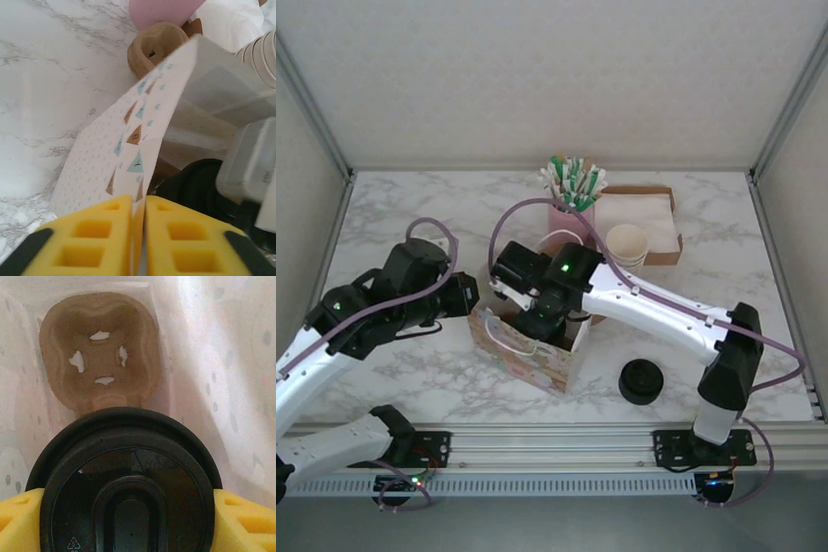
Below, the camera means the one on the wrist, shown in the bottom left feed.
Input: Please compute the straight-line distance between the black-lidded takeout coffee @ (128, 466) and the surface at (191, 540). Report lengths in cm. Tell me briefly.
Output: roughly 3.7cm
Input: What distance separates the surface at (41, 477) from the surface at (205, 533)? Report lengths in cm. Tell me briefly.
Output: 6.8cm
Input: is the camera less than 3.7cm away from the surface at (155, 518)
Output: Nope
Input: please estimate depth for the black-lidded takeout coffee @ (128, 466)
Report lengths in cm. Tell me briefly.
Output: 8.4cm, roughly.
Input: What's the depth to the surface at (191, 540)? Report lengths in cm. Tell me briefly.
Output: Roughly 8.5cm.
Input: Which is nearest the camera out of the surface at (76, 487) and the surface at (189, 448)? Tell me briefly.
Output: The surface at (76, 487) is the nearer one.
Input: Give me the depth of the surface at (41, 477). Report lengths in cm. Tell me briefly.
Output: Approximately 9.0cm.
